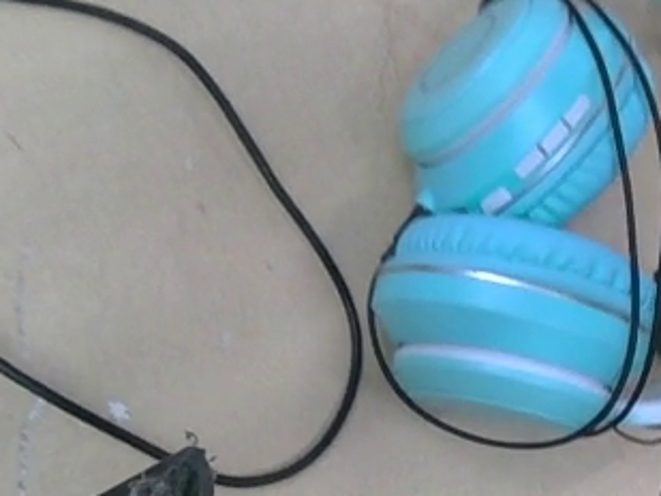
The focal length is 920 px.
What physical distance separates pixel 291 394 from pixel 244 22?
128mm

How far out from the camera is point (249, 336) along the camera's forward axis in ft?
0.99

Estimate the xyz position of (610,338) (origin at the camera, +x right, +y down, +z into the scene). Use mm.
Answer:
(80, 26, 251)

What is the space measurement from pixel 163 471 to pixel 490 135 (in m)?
0.16

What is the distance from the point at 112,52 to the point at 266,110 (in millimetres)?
50

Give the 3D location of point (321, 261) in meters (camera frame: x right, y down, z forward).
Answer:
(-0.001, 0.005, 0.314)

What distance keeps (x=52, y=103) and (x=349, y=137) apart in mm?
94

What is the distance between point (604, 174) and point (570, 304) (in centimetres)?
4.7

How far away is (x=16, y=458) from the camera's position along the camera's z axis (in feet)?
0.90

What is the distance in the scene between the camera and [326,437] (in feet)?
0.97

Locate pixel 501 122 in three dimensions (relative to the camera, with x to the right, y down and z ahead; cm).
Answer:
(5.0, -3.6, 26.7)

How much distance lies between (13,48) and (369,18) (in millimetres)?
118

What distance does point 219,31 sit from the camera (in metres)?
0.33

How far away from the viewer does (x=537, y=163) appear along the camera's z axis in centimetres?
26.5

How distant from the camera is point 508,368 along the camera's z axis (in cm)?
24.8

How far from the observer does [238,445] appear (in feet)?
0.95

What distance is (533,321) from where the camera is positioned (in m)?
0.24

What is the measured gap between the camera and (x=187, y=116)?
315mm
